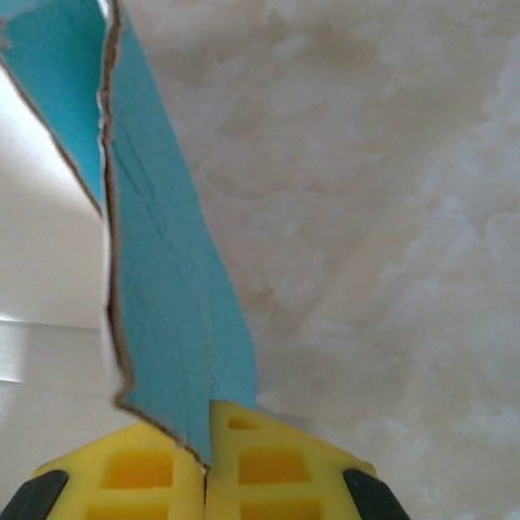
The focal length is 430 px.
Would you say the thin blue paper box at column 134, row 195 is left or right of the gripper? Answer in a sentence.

To reach the thin blue paper box at column 134, row 195, the hand has to go left.

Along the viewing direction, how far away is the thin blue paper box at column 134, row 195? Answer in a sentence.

As far as I can tell, the thin blue paper box at column 134, row 195 is 6.4 cm from the camera.

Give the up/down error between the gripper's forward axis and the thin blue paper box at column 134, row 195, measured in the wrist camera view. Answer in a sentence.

In the gripper's frame, the thin blue paper box at column 134, row 195 sits relative to its pointing line, up or down, at 5.4 cm up.

